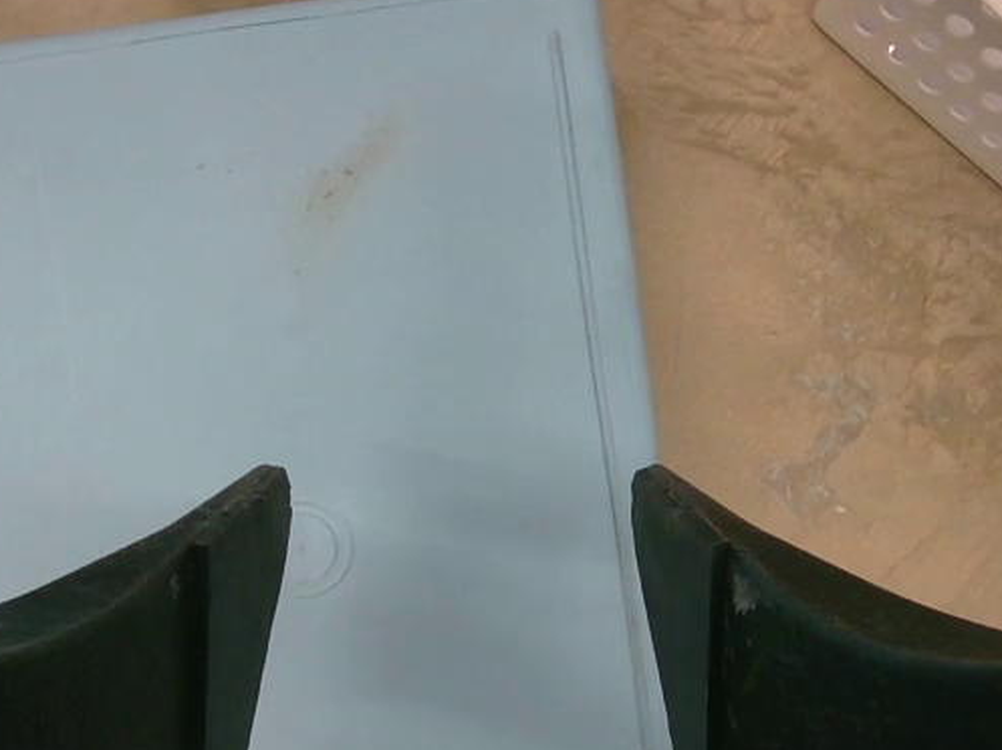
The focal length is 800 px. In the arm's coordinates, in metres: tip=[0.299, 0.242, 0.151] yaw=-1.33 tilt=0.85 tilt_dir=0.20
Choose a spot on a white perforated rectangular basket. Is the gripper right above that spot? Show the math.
White perforated rectangular basket: pixel (966, 5)
Spot straight below the gripper: (452, 453)
Gap right in the picture ≈ 0.144 m
Gap up in the picture ≈ 0.122 m
Picture right, in the arm's axes = (cos(yaw), sin(yaw)) = (cos(-1.33), sin(-1.33)) = (0.238, -0.971)
Picture up, in the arm's axes = (-sin(yaw), cos(yaw)) = (0.971, 0.238)
Move = gap right × picture right + gap up × picture up = 0.144 × (0.238, -0.971) + 0.122 × (0.971, 0.238) = (0.153, -0.111) m
Goal = tip + move = (0.299, 0.242) + (0.153, -0.111) = (0.452, 0.131) m
Distance to move = √(0.153² + (-0.111)²) = 0.189 m
Lined up (within 0.02 m)? 0.189 ≥ 0.02, so no
